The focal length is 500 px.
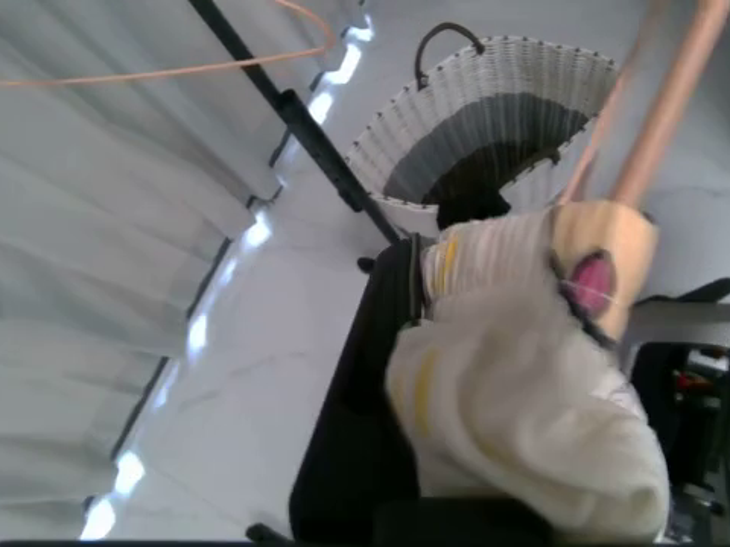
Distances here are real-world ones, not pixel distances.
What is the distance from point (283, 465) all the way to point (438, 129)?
91.7 centimetres

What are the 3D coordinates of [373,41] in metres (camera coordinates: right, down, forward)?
(0.030, -0.799, 1.714)

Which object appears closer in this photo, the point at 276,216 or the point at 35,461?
the point at 35,461

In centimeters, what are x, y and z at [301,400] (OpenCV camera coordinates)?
(-16.6, 33.8, 132.9)

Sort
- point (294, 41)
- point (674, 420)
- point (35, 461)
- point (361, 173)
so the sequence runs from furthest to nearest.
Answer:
point (294, 41) > point (35, 461) > point (361, 173) > point (674, 420)

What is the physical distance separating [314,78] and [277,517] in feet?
4.356

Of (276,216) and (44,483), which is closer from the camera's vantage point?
(44,483)

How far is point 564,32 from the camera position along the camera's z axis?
1486 mm

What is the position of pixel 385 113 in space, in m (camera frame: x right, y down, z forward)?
(0.042, -0.326, 1.015)

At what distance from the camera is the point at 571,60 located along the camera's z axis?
0.922 m

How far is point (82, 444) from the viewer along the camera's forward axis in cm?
137.8

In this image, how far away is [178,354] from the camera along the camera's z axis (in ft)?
4.839

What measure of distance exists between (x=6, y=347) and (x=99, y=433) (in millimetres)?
380

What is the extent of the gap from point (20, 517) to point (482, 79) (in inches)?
59.10

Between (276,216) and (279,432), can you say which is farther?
(276,216)

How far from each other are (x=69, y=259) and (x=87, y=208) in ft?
0.423

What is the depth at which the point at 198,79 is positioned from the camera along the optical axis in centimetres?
131.6

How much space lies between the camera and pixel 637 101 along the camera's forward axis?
4.183 ft

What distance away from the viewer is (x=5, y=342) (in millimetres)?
1157

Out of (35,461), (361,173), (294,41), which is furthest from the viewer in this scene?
(294,41)

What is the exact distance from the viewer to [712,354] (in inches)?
33.38

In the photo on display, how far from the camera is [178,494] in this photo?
4.436 ft

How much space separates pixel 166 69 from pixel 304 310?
2.307ft
